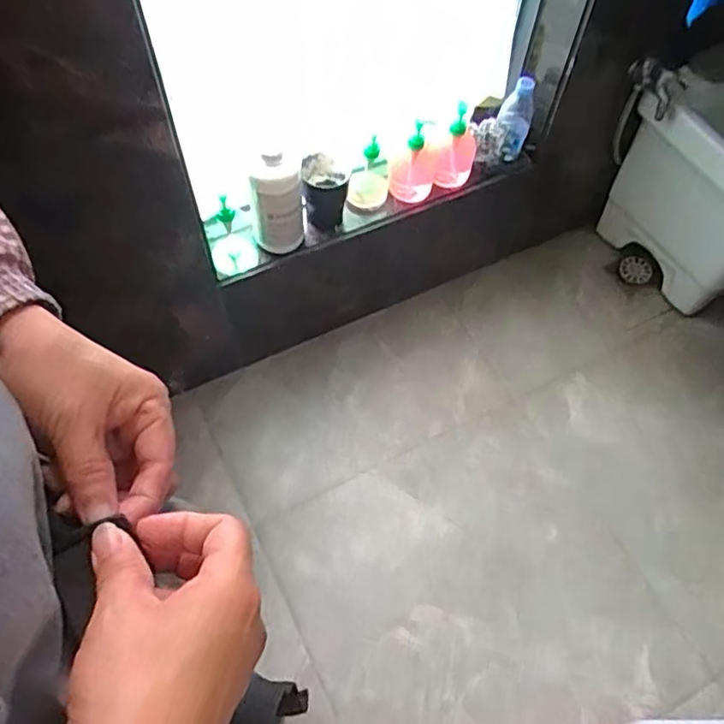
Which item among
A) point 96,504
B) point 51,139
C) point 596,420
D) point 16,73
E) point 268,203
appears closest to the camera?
point 96,504

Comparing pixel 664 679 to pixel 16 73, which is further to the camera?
pixel 664 679

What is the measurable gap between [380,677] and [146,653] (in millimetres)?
979

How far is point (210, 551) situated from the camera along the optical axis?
0.259 m

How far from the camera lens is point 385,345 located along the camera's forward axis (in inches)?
54.92

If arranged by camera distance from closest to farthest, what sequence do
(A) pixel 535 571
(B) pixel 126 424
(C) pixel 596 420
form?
(B) pixel 126 424 < (A) pixel 535 571 < (C) pixel 596 420

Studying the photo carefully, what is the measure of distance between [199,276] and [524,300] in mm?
732

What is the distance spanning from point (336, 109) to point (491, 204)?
0.424 metres

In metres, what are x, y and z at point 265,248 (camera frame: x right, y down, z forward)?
(-0.170, -0.200, 1.122)

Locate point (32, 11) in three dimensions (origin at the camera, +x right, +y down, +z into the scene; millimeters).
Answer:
(-327, -347, 628)

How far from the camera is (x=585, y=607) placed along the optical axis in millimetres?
1123

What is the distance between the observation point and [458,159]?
1.166 metres

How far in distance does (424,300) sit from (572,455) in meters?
0.462

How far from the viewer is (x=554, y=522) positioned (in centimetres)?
116.4

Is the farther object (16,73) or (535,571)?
(535,571)

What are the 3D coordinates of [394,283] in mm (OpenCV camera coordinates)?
(64, -152, 1232)

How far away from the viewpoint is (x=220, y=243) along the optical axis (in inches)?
43.52

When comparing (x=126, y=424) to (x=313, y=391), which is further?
(x=313, y=391)

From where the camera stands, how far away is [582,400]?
1305 millimetres

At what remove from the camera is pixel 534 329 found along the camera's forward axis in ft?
4.510

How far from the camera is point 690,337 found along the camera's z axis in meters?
1.447

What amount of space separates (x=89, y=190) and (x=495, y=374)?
87.6 cm

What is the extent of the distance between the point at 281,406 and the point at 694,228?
92.4 cm
